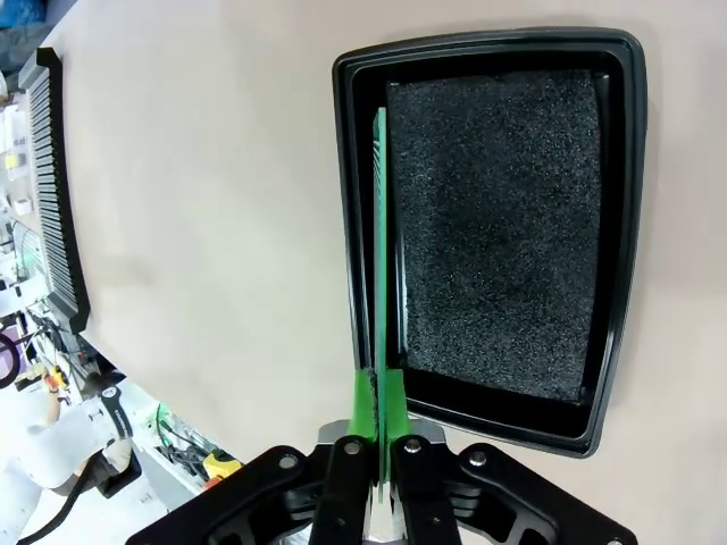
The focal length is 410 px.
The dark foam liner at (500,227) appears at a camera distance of seven inches.
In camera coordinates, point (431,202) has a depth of eight inches.
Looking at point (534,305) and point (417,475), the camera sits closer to point (417,475).
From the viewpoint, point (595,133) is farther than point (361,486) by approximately two inches.
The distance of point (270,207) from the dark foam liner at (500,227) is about six inches.
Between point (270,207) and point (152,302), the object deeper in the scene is point (152,302).
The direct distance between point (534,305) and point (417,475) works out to five inches.
